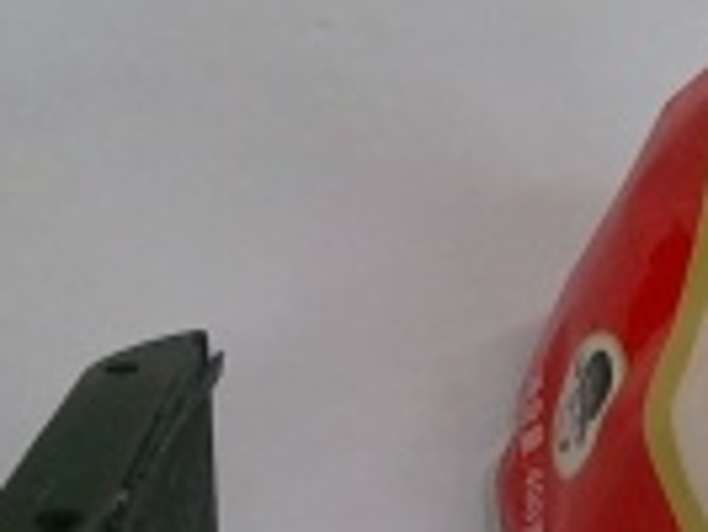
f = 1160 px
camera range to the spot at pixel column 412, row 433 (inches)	8
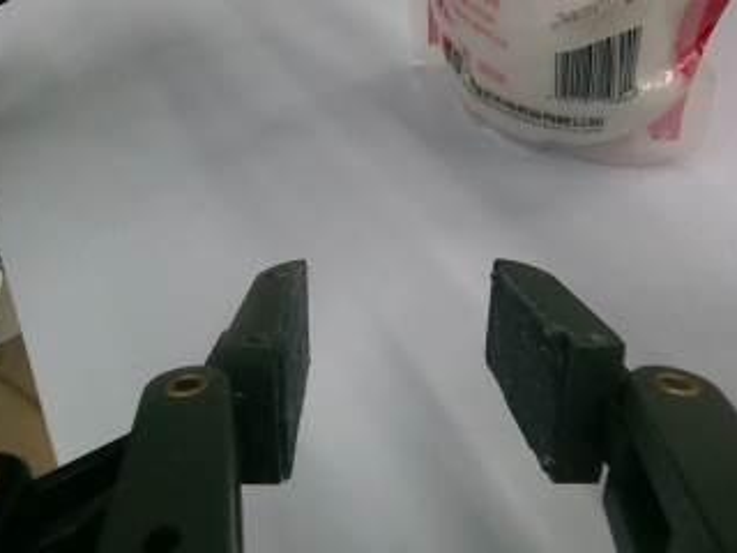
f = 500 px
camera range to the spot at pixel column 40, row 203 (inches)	9
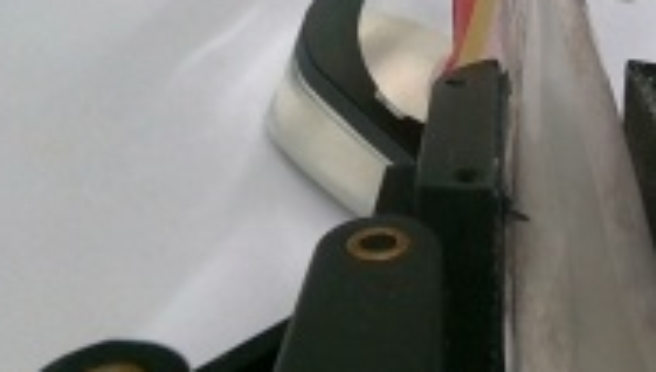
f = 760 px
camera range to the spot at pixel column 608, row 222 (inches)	3
